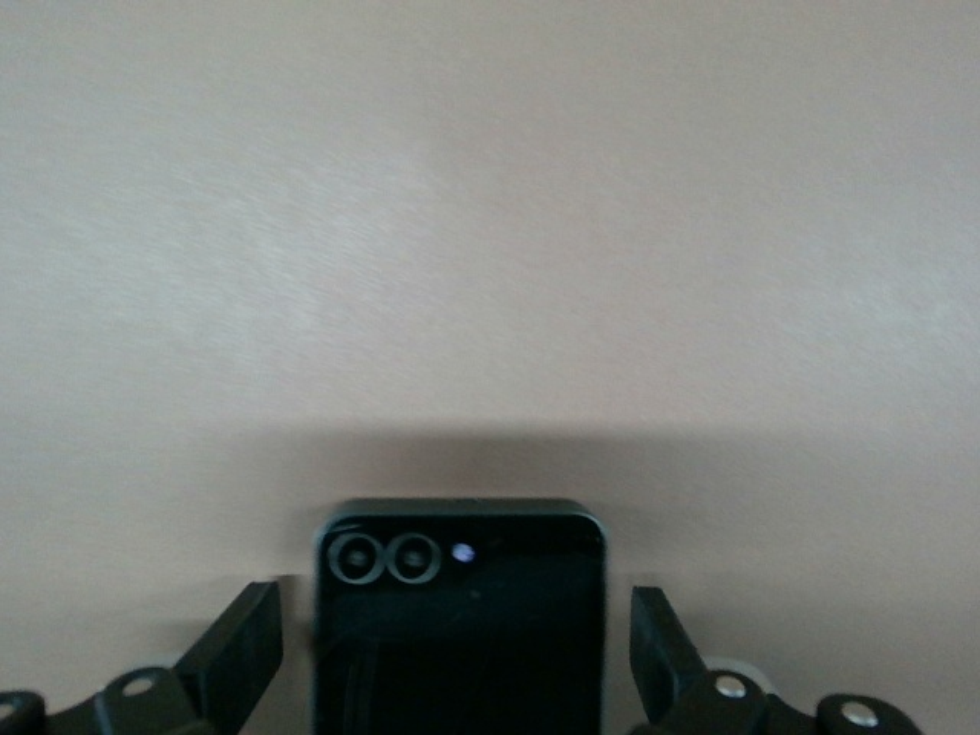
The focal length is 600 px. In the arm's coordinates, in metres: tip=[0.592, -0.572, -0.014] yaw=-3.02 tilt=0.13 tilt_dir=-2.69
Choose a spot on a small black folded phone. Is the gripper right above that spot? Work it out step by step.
Small black folded phone: pixel (460, 628)
Where the gripper would land: (457, 598)
Offset right in the picture: about -0.002 m
Offset up in the picture: about 0.004 m
Picture right, in the arm's axes = (cos(yaw), sin(yaw)) = (cos(-3.02), sin(-3.02)) = (-0.993, -0.121)
Picture up, in the arm's axes = (-sin(yaw), cos(yaw)) = (0.121, -0.993)
Move = offset right * picture right + offset up * picture up = -0.002 * (-0.993, -0.121) + 0.004 * (0.121, -0.993) = (0.002, -0.004) m
Goal = tip + move = (0.592, -0.572) + (0.002, -0.004) = (0.594, -0.576) m
Distance to move = sqrt(0.002^2 + (-0.004)^2) = 0.004 m
Lined up (within 0.02 m)? 0.004 < 0.02, so yes
